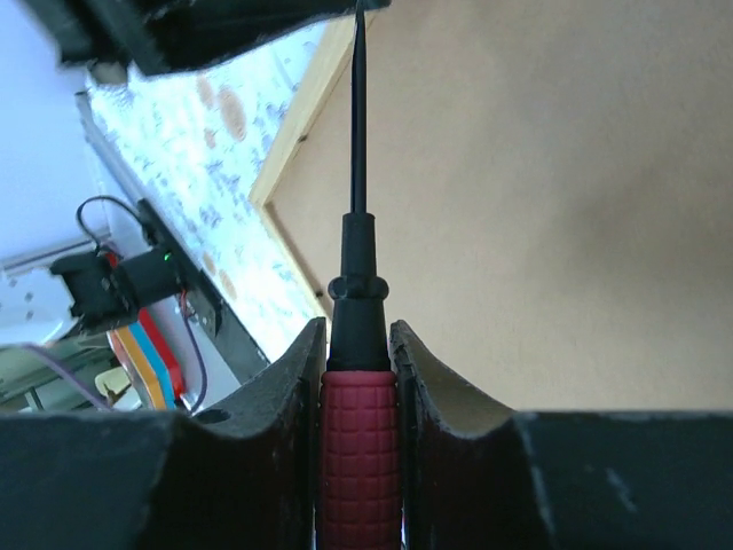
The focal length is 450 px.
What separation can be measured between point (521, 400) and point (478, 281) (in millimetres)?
61

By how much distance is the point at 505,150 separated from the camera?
163 millimetres

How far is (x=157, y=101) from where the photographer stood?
418 mm

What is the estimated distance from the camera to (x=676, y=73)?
0.117 metres

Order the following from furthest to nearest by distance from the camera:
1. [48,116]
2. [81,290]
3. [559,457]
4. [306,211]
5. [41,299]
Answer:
[48,116] > [81,290] > [41,299] > [306,211] > [559,457]

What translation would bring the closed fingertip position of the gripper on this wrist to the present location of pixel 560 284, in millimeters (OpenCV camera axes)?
(76, -15, 19)

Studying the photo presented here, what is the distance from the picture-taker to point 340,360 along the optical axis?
0.388 feet

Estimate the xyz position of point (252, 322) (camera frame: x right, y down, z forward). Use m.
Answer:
(-0.115, 0.047, 0.459)

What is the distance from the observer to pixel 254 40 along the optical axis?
148 mm

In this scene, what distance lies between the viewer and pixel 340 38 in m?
0.199

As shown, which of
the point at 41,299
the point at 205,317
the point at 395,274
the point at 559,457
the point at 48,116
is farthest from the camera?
the point at 48,116

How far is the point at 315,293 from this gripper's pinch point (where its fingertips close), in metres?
0.164

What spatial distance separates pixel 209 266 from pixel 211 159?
15.2 cm

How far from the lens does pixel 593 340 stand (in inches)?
6.58

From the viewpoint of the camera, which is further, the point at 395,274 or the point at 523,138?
the point at 395,274

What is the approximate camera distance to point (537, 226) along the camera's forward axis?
16.5 cm

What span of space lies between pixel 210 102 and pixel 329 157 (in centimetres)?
15.6

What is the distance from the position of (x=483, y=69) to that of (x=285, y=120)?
0.126 meters

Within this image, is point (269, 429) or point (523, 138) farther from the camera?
point (523, 138)

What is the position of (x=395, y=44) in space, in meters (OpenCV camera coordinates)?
(0.012, -0.093, 0.179)

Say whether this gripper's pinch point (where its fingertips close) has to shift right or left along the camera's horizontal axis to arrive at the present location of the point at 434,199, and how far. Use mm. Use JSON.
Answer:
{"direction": "right", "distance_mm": 33}

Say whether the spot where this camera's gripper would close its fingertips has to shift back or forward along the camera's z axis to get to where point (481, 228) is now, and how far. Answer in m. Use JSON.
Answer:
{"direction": "forward", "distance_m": 0.035}

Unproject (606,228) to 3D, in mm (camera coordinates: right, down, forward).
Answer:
(80, -16, 147)

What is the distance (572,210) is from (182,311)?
21.62 inches

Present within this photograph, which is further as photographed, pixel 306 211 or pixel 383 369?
pixel 306 211

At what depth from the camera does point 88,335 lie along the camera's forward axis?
0.481m

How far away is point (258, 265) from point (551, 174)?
0.939 ft
